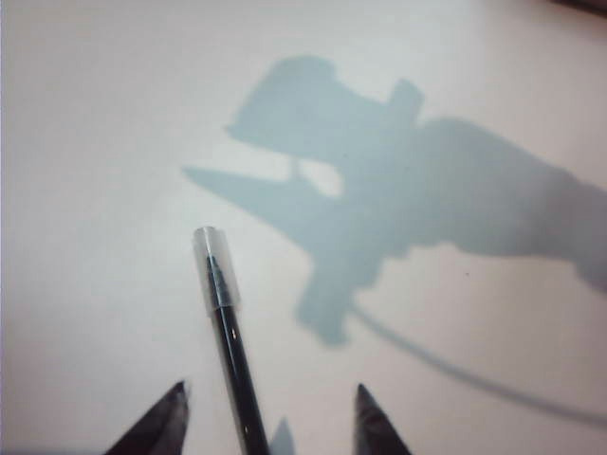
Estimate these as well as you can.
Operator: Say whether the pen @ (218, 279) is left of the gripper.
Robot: Yes.
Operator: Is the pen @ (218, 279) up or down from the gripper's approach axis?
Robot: down
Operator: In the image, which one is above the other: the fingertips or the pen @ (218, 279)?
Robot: The pen @ (218, 279).
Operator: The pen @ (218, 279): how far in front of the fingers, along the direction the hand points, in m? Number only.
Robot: 0.077
